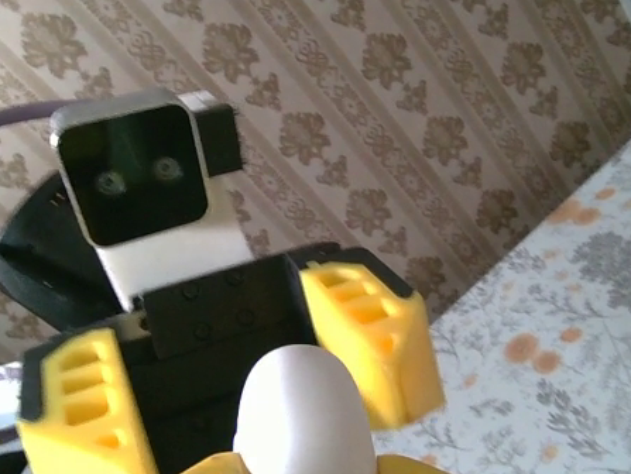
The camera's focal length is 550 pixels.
Pick the nearer of the spot at pixel (380, 327) and the spot at pixel (91, 285). the spot at pixel (380, 327)
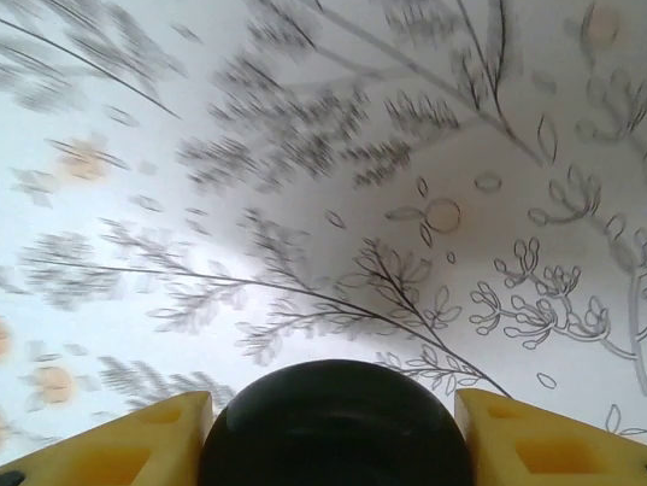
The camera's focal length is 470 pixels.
Pick the nearer of the spot at pixel (381, 126) and the spot at pixel (104, 402). the spot at pixel (381, 126)
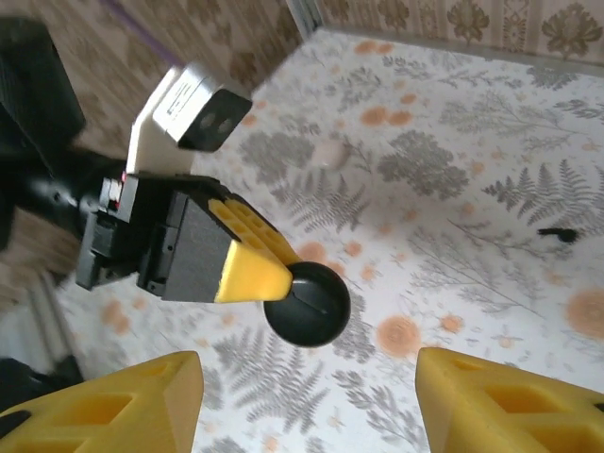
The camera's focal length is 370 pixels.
Pick the nearer of the spot at pixel (125, 427) and the spot at pixel (237, 21). the spot at pixel (125, 427)
